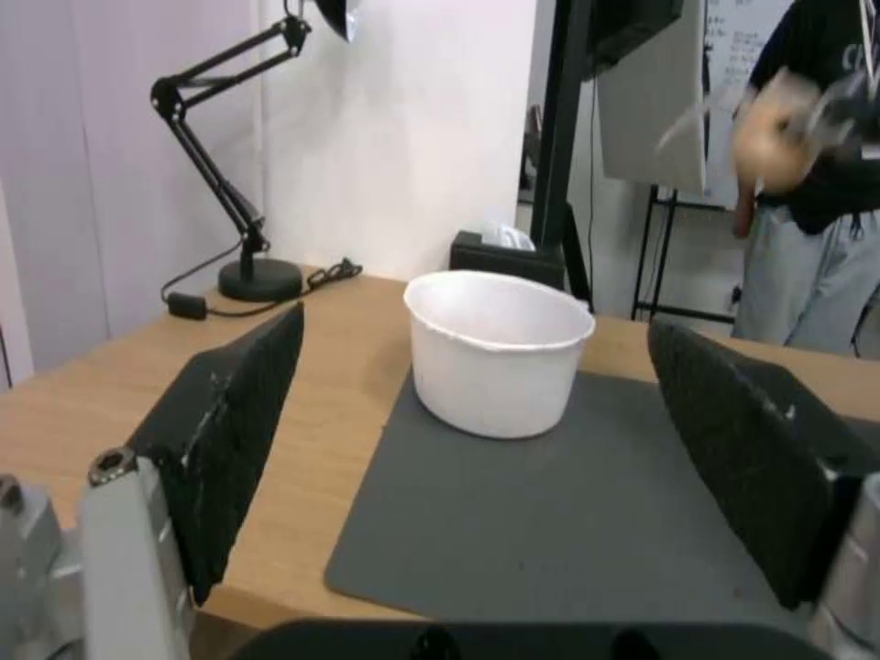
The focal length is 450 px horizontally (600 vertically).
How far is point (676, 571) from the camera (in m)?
0.359
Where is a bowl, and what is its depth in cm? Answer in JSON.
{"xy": [500, 354], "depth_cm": 44.0}
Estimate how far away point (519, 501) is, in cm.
41.1
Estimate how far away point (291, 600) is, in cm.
32.0
